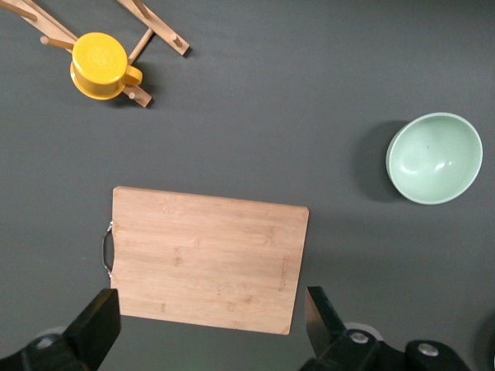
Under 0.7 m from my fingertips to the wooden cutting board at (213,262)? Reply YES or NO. YES
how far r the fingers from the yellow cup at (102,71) The gap is 361 mm.
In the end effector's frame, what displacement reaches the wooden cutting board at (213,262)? The gripper should go 25 mm left, 101 mm down and 382 mm forward.
